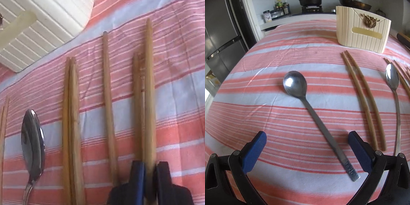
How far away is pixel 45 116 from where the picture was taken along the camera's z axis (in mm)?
218

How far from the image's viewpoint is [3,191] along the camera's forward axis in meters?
0.220

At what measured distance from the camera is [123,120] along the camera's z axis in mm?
155

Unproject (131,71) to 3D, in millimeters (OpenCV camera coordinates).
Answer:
(22, -24, 169)

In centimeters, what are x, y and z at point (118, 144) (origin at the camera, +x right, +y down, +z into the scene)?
(1.1, 2.8, 14.9)

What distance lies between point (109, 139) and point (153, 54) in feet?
0.230

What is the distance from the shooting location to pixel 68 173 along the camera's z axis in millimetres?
164

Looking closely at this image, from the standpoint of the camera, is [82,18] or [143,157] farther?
[82,18]

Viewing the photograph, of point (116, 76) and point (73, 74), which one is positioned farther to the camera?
point (73, 74)

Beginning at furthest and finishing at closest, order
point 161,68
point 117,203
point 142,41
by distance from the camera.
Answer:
point 142,41 → point 161,68 → point 117,203

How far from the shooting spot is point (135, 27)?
0.190 m

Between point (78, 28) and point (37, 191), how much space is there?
0.174 meters

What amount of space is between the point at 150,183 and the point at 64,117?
10.4cm

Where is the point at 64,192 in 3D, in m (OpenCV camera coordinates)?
(-0.032, 0.069, 0.161)

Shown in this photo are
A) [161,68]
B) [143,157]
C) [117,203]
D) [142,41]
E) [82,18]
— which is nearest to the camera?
[117,203]

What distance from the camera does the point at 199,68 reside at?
5.20 inches

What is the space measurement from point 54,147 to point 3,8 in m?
0.155

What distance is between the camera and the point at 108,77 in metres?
0.182

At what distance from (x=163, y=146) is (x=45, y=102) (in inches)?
5.61

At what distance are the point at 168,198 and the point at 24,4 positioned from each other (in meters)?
0.215

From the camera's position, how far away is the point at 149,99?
14.1 cm

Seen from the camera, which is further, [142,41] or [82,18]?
[82,18]

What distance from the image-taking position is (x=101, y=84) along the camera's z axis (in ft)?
0.606
